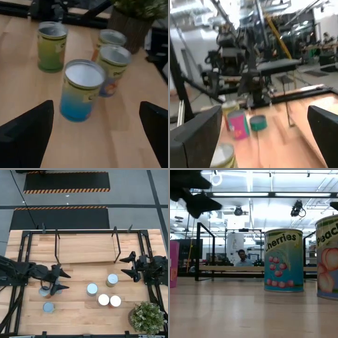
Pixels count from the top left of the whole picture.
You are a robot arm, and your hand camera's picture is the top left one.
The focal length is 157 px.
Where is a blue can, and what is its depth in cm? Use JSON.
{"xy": [80, 90], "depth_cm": 23.8}
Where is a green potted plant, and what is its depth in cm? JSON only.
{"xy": [138, 5], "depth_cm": 40.4}
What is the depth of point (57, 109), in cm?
30.5
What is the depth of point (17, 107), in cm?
28.9
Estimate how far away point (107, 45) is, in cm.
32.9
